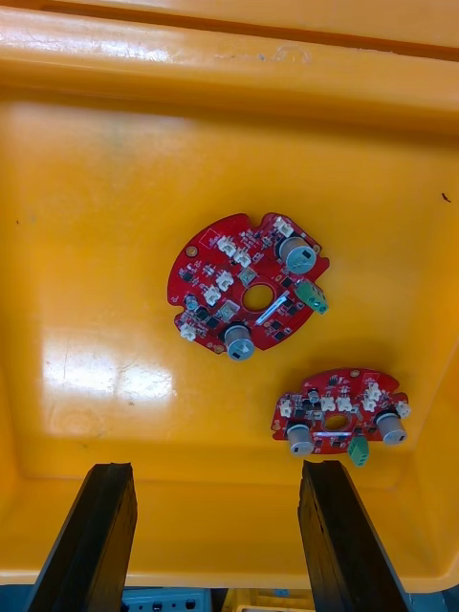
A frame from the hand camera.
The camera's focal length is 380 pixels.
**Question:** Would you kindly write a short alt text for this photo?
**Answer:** Two red circuit boards with electronic components lie in an orange-yellow container, with dark gripper fingers at the bottom of the view.

**Question:** Is point (x=384, y=439) further back in the scene than point (x=43, y=264)?
**Answer:** yes

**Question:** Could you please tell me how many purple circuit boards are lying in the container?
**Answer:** The circuit boards are actually red rather than purple, and there are two of them.

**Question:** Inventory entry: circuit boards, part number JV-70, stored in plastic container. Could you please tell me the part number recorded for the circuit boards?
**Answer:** The part number recorded for the circuit boards is JV-70.

**Question:** What's the distance to point (x=198, y=186) from the camera position? (Unit: centimetres)
**Answer:** 20.2 cm

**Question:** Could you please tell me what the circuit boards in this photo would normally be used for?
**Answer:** Circuit boards like these are normally used to hold and connect electronic components so that a device can work.

**Question:** So how far away from us is the bin seen at (x=96, y=240) in this picture? (Unit: centimetres)
**Answer:** 21.2 cm

**Question:** Quick one: point (x=187, y=32) nearer the lens than point (x=198, y=190)?
**Answer:** yes

